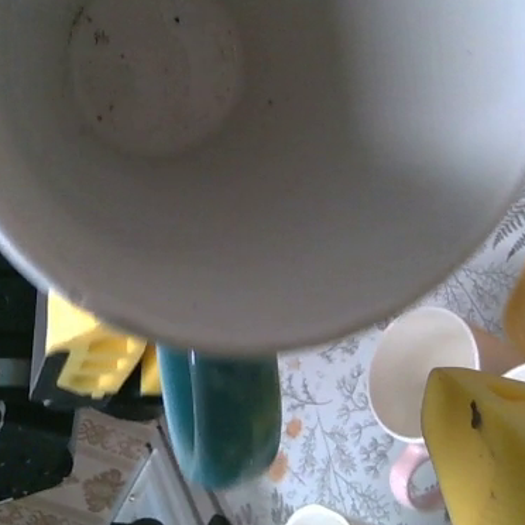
Operator: Is the gripper's horizontal pixel coordinate larger or smaller than the white mug seen at (426, 339)'s, when x is measured from the left edge of the camera image?
Robot: smaller
Operator: Within the frame, could more equal-width items be lined up side by side to the left of the white mug seen at (426, 339) than to its right?
Robot: yes
